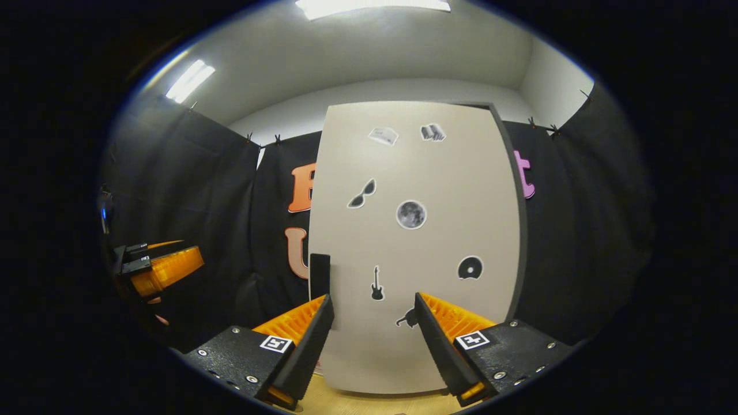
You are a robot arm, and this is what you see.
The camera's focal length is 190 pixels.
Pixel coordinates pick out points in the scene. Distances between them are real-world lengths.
The distance of point (311, 332) from point (270, 208) is about 96.8 cm.
The z-distance from the camera to point (281, 201) is 91.9 cm.
The camera sees point (387, 135) at a depth of 32.2 cm.
Judging by eye, point (417, 132) is 31.9 cm from the camera.
The scene depth at point (400, 151) is 31.2 cm.
The real-world distance between point (387, 135) and point (400, 151) is approximately 4.8 cm.
The distance of point (417, 132) from point (413, 97) is about 170.9 cm.
